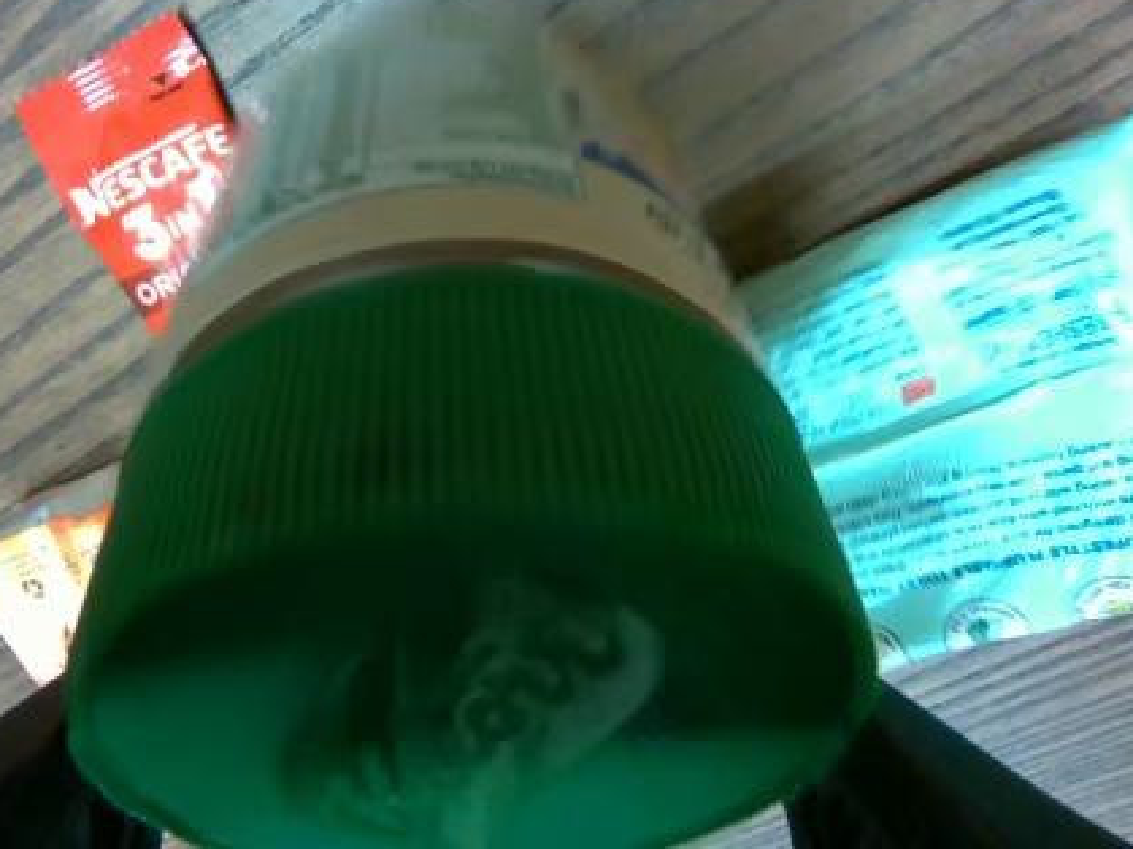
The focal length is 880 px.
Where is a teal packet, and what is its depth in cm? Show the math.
Pixel: (988, 336)
Endpoints: (961, 186), (1127, 611)
Apparent size = √((1127 − 961)² + (611 − 186)²) = 456 px
Real size ≈ 7.1 cm
Depth = focal length × real size / apparent size = 880 × 7.1 / 456 = 13.7 cm
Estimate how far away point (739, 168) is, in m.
0.149
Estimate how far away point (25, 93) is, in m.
0.153
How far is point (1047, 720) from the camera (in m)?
0.186
